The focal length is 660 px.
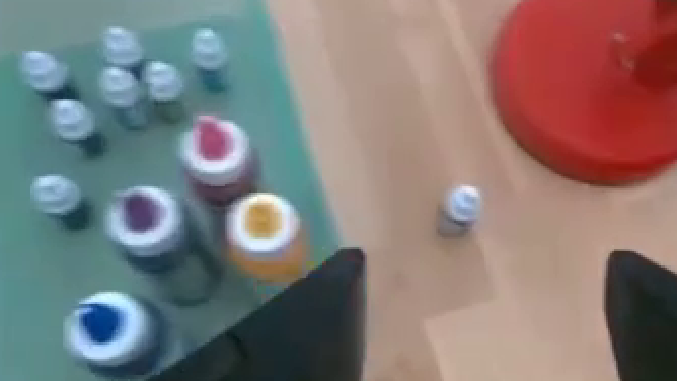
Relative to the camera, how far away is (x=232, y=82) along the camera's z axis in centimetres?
42.3

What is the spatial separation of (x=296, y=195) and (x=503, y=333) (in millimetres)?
144

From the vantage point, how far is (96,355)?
26.1 cm

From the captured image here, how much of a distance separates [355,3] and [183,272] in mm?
227

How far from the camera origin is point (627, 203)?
0.40 meters

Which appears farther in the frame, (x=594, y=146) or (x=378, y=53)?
(x=378, y=53)

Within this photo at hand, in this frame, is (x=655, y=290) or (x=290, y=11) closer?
(x=655, y=290)

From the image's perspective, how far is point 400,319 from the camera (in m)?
0.37

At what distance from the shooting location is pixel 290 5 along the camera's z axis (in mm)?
447

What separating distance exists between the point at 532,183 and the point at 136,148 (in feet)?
0.78

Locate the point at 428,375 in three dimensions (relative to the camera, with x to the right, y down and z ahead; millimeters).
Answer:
(50, 101, 355)

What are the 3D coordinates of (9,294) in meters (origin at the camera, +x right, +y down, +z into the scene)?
(-0.172, 0.055, 0.370)

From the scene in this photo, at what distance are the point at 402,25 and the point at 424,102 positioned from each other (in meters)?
0.06

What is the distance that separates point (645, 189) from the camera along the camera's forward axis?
39.9cm

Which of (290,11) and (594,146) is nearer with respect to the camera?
(594,146)

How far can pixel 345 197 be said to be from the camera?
1.295 ft

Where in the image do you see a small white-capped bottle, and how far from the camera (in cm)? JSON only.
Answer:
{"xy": [463, 205], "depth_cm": 35.1}

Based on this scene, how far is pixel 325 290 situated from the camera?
91 mm
